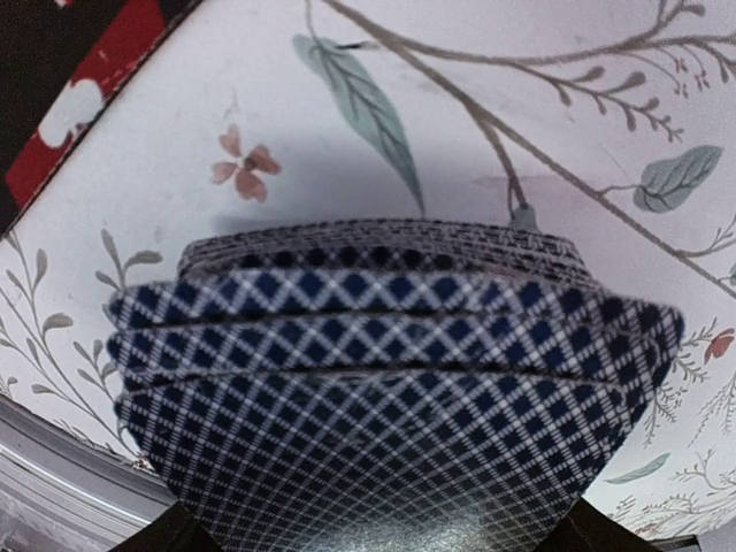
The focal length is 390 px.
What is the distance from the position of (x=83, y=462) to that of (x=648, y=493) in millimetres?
232

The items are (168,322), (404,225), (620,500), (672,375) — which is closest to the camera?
(168,322)

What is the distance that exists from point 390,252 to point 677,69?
0.193 feet

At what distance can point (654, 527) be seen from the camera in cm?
14.6

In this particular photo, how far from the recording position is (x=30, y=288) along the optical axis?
6.4cm

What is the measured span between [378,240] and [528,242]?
0.024 m

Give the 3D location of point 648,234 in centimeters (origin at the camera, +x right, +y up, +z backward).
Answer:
(5.2, 0.7, -6.0)

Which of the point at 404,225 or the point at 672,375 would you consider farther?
the point at 672,375

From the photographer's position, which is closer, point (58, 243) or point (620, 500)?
point (58, 243)

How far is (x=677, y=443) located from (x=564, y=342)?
119mm

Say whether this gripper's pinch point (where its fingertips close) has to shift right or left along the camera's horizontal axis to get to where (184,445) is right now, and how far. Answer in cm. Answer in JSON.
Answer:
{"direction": "left", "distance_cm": 2.6}

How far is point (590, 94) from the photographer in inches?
1.93

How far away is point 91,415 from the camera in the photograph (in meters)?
0.085

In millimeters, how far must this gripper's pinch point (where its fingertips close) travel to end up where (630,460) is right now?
86

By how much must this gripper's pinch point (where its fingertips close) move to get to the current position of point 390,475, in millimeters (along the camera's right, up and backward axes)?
(1, 25, 45)

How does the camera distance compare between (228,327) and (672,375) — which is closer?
(228,327)

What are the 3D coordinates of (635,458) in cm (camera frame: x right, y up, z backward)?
(8.8, -6.1, -9.9)

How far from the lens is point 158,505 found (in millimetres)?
124

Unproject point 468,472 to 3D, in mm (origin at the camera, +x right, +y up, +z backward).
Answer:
(13, -26, -47)

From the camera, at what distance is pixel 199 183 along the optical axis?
55 millimetres

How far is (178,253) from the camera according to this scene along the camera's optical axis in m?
0.061

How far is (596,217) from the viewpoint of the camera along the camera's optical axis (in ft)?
0.193

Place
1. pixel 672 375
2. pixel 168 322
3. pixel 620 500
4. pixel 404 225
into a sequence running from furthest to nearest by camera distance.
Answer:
pixel 620 500
pixel 672 375
pixel 404 225
pixel 168 322

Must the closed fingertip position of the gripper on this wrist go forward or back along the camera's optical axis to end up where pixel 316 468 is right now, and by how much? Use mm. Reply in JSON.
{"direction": "back", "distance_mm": 46}

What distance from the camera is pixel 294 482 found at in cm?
4.9

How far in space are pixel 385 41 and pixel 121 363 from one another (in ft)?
0.171

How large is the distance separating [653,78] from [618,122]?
0.011 m
